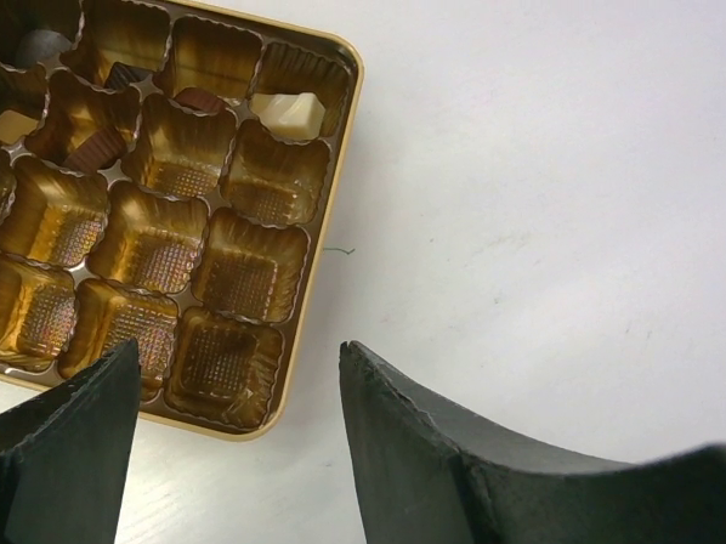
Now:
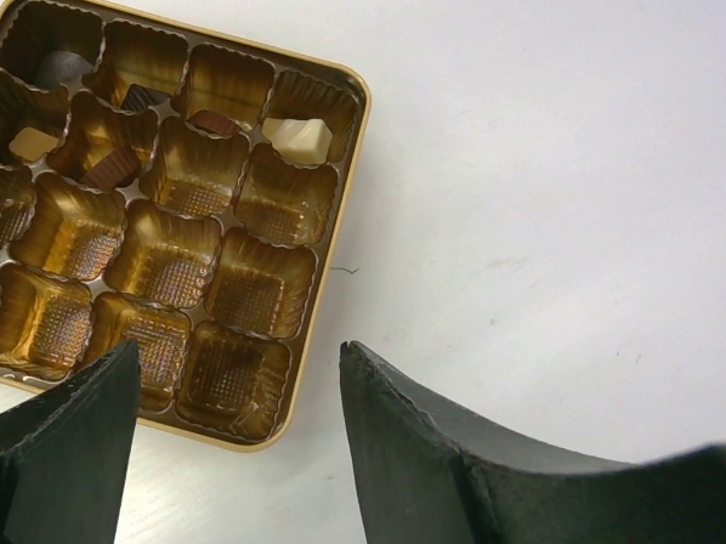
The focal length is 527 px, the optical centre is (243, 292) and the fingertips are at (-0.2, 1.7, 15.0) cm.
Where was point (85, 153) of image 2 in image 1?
[68, 136]
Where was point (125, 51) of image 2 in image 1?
[106, 27]
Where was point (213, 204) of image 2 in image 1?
[202, 185]
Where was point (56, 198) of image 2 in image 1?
[38, 183]
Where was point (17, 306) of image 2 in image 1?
[1, 296]
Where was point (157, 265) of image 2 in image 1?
[145, 250]
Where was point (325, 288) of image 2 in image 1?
[318, 269]
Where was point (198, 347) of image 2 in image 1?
[189, 334]
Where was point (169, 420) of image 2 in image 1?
[158, 410]
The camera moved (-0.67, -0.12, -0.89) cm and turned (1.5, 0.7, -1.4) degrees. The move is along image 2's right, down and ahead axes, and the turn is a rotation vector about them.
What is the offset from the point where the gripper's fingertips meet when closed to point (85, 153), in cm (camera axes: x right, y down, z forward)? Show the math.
Same point in image 1: (68, 136)
Lens distortion: small
Without the rotation = (68, 136) rotated by (-1.5, -0.7, 1.4) degrees = (66, 146)
Disparity in x = 66 - 85 = -19 px
Pixels from centre = 66 - 243 = -177 px
Depth = (focal length × move right - pixels from centre × move ahead) / disparity = (527 × (-0.67) - (-177) × (-0.89)) / (-19) = (-353.09 - 157.53) / (-19) = -510.62 / (-19) = 26.9 cm
Right of the camera = (x - centre x) × depth / focal length = (85 - 243) × 26.9 / 527 = -8.1 cm
Down from the camera = (y - centre y) × depth / focal length = (153 - 292) × 26.9 / 527 = -7.1 cm
From the fingertips = (right, down, depth) - fingertips = (-8.1, -7.1, 26.9) - (-0.2, 1.7, 15.0) = (-7.9, -8.8, 11.9) cm
Between the fingers? no
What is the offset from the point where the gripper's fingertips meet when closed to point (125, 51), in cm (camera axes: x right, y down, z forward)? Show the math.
Same point in image 1: (106, 27)
Lens distortion: small
Without the rotation = (106, 27) rotated by (-1.5, -0.7, 1.4) degrees = (107, 40)
Disparity in x = 107 - 125 = -18 px
Pixels from centre = 107 - 243 = -136 px
Depth = (focal length × move right - pixels from centre × move ahead) / disparity = (527 × (-0.67) - (-136) × (-0.89)) / (-18) = (-353.09 - 121.04) / (-18) = -474.13 / (-18) = 26.3 cm
Right of the camera = (x - centre x) × depth / focal length = (125 - 243) × 26.3 / 527 = -5.9 cm
Down from the camera = (y - centre y) × depth / focal length = (51 - 292) × 26.3 / 527 = -12.0 cm
From the fingertips = (right, down, depth) - fingertips = (-5.9, -12.0, 26.3) - (-0.2, 1.7, 15.0) = (-5.7, -13.7, 11.3) cm
Between the fingers? no
